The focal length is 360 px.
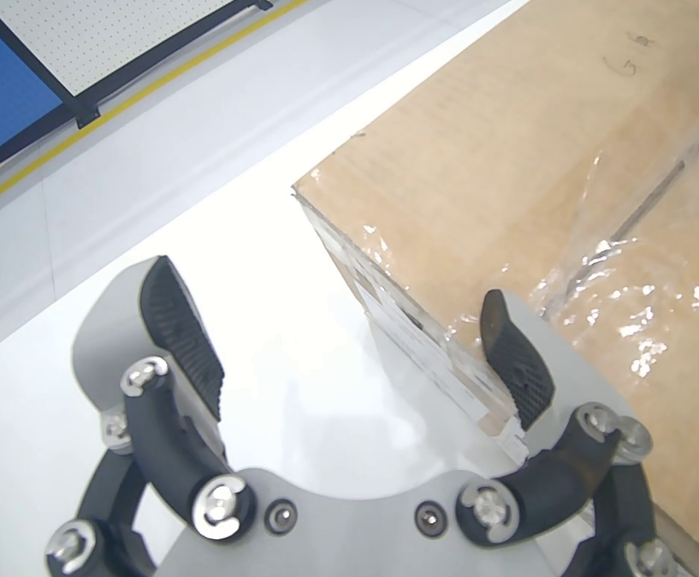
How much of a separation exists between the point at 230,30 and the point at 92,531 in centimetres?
252.1

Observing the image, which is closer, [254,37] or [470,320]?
[470,320]

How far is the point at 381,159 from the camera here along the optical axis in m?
0.161

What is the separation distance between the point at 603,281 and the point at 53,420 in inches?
17.83

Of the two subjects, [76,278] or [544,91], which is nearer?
[544,91]

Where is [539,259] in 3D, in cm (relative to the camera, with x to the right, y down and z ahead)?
(7.1, -1.1, 13.0)

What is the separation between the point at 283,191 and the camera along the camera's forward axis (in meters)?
0.394

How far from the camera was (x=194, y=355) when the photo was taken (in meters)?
0.103

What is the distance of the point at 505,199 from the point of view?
13.9cm

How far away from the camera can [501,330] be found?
10.7 cm

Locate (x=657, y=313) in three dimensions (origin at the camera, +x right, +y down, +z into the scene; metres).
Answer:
(0.103, 0.009, 0.114)

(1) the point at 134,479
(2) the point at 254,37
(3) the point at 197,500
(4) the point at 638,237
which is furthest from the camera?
(2) the point at 254,37

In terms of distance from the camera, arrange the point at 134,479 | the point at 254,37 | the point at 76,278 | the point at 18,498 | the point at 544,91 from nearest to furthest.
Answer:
the point at 134,479 → the point at 544,91 → the point at 18,498 → the point at 76,278 → the point at 254,37

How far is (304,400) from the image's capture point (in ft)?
0.951

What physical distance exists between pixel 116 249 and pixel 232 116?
75.4 centimetres

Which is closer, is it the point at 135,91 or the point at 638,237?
the point at 638,237

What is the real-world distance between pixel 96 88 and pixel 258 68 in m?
0.950

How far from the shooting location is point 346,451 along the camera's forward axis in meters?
0.267

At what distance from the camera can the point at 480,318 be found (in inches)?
4.92

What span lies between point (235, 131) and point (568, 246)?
1630 mm

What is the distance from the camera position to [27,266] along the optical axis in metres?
1.453

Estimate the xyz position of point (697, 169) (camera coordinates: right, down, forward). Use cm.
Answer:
(13.5, -4.5, 12.4)

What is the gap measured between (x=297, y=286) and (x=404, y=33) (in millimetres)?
1697
